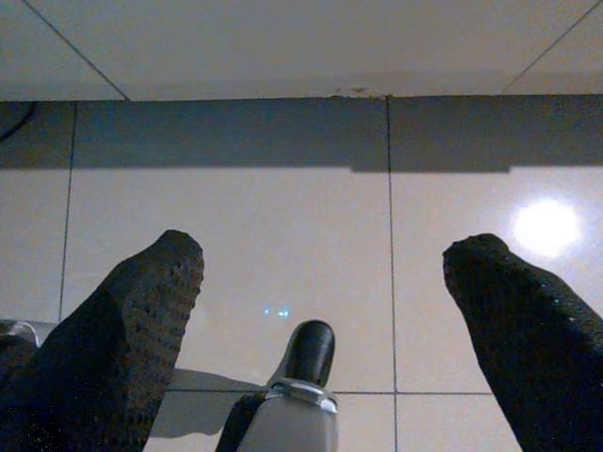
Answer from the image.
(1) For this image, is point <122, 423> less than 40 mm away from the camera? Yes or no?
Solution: no
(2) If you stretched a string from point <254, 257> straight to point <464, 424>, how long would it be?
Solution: ~428 mm
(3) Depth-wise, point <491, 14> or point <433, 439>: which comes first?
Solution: point <491, 14>
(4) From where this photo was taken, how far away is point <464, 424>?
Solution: ~592 mm
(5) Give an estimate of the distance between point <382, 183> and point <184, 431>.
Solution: ~526 mm
